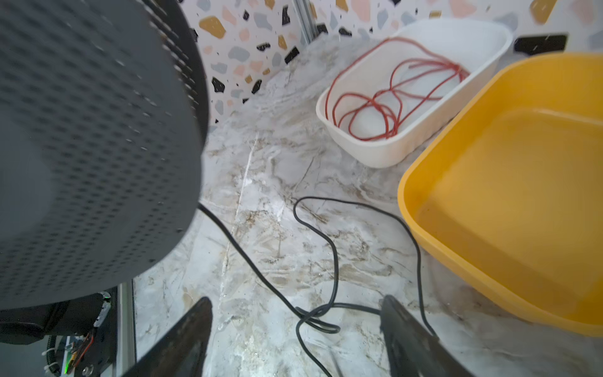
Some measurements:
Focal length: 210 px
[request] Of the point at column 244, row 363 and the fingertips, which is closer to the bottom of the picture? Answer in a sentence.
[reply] The point at column 244, row 363 is closer to the bottom edge than the fingertips.
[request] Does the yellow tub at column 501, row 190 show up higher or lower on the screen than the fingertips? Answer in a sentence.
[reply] In the image, the yellow tub at column 501, row 190 appears higher than the fingertips.
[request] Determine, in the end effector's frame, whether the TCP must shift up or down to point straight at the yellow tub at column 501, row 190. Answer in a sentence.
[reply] It's down.
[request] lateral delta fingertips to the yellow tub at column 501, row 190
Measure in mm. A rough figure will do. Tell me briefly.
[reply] Around 226 millimeters right.
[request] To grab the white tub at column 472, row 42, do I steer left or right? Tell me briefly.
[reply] Right, I think.
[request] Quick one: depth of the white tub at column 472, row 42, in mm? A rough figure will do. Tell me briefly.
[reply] 308 millimeters from the camera.
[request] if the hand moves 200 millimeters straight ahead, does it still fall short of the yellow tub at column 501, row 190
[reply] Nope.
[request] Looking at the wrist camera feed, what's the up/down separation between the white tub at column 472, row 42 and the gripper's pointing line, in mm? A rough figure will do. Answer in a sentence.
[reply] Nudge it 123 millimeters up.
